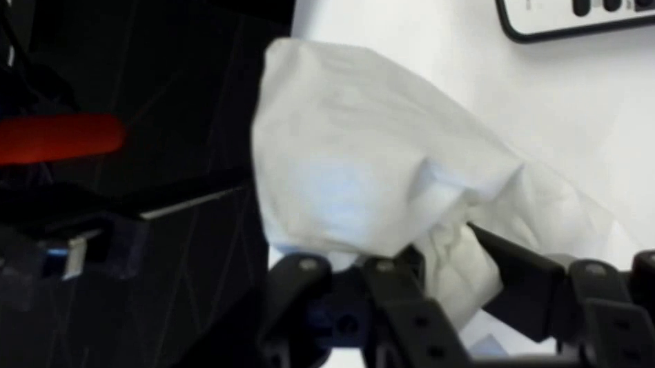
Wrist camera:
The point at (x=163, y=145) is how far from the camera? (Unit: inches)
Answer:
The camera is separated from the point at (x=163, y=145) by 45.0 in.
what depth is the point at (x=161, y=326) at
(Unit: inches)
Answer:
The depth of the point at (x=161, y=326) is 46.3 in.
between the point at (x=611, y=52) and the point at (x=157, y=354) which is further from camera
Answer:
In terms of distance to the camera, between the point at (x=611, y=52) and the point at (x=157, y=354) the larger belongs to the point at (x=157, y=354).
Quick one: depth of the point at (x=323, y=113)? (Unit: inches)
Answer:
From where the picture was taken, the point at (x=323, y=113) is about 5.7 in away.
Find which of the point at (x=274, y=290) and the point at (x=62, y=140) lies farther from the camera.
Answer:
Ranking the point at (x=274, y=290) and the point at (x=62, y=140) by depth, the farther comes out as the point at (x=62, y=140).
Distance, the point at (x=161, y=326) to the point at (x=323, y=113)? (Unit: inches)
Answer:
The vector from the point at (x=161, y=326) to the point at (x=323, y=113) has a length of 45.4 in.
